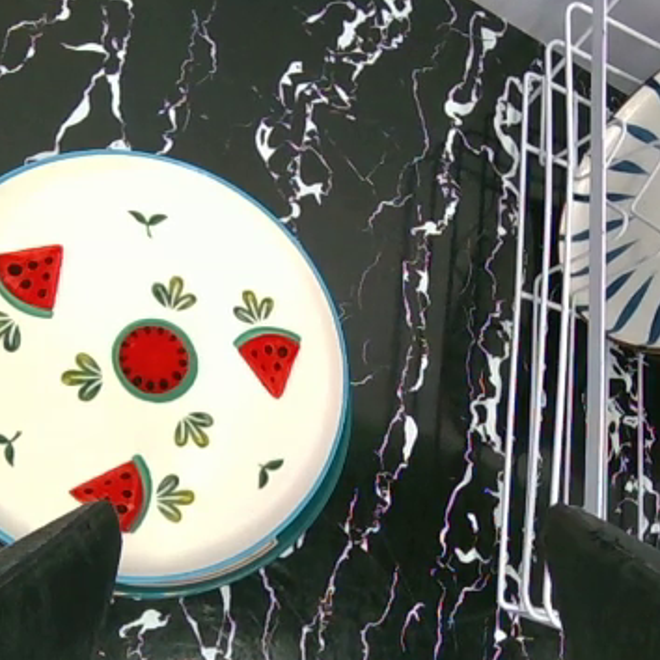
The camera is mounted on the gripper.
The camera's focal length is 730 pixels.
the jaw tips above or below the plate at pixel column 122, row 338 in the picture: Below.
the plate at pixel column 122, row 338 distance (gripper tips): 23.3 cm.
